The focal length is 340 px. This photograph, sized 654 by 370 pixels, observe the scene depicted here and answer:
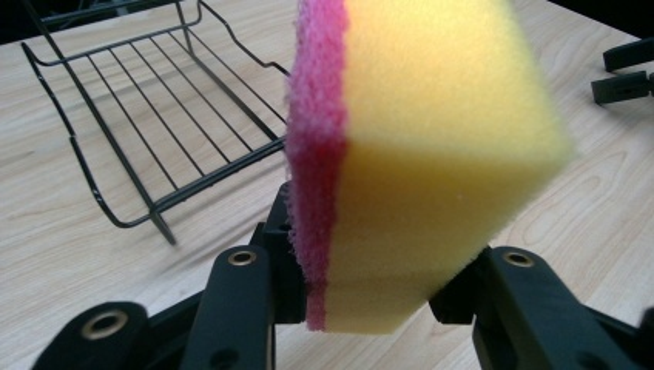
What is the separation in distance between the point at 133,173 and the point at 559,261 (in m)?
0.307

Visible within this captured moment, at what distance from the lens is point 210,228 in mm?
226

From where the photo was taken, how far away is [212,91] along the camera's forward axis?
0.312m

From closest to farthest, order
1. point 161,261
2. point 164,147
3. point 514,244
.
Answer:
point 161,261 → point 514,244 → point 164,147

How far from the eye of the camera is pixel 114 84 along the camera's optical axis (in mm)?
311

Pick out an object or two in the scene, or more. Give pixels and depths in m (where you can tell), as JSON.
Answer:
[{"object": "rack", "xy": [155, 116], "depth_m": 0.288}, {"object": "sponge", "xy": [431, 154]}]

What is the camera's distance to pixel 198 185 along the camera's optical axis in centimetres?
19.2

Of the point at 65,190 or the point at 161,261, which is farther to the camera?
the point at 65,190

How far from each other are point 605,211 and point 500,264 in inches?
9.93

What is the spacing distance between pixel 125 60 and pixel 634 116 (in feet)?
1.658

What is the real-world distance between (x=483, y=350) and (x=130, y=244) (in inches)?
8.54

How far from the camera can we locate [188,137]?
0.275 meters

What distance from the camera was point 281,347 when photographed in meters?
0.184

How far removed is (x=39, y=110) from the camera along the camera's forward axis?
0.284 m

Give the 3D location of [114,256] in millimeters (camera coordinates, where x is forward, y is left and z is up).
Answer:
(210, 134, -45)

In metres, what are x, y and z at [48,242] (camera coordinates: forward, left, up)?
(0.213, 0.179, -0.037)

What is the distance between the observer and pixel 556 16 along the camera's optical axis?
44.4 centimetres

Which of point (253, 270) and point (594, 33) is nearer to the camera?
point (253, 270)
